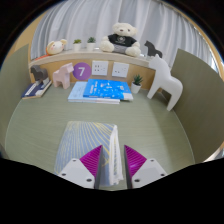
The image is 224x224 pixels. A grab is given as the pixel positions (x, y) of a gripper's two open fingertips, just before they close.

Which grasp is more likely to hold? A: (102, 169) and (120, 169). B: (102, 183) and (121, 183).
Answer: A

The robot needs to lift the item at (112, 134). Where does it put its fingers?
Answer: [[104, 167], [118, 167]]

